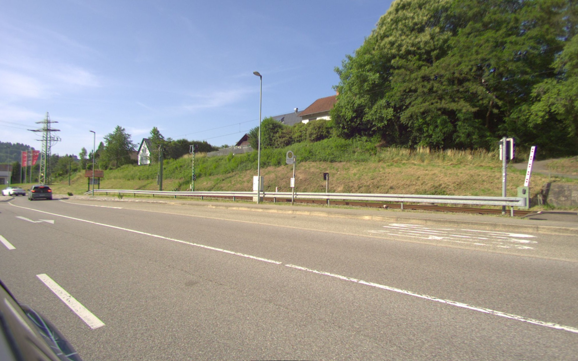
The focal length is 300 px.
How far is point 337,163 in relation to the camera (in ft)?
101

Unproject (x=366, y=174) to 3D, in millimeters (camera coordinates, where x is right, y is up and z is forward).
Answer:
(7078, 395, 25898)

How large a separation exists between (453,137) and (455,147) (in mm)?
4290

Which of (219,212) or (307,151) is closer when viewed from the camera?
(219,212)

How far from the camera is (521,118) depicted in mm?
26980

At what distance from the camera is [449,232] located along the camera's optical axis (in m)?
8.75

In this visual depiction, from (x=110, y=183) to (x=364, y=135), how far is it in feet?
235

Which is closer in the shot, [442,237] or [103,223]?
[442,237]

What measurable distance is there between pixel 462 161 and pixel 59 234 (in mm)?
24845

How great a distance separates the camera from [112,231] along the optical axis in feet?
32.5

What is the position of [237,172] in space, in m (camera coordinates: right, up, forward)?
(-6.66, 0.96, 42.67)

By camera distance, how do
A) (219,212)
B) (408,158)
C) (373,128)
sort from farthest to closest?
(373,128)
(408,158)
(219,212)

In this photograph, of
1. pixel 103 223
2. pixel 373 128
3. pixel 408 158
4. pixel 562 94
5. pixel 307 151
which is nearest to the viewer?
pixel 103 223

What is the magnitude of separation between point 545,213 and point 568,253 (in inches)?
317

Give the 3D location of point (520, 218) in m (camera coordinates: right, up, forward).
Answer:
(8.69, -1.40, 11.07)

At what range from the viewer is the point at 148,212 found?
16625mm

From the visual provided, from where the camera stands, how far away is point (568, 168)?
20.5 metres

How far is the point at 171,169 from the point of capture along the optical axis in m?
60.5

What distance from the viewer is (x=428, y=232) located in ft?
28.8

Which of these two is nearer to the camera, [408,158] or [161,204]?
[161,204]

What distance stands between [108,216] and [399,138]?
91.0 ft

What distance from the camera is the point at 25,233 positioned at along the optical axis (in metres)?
9.57

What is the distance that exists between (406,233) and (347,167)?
20.6 metres
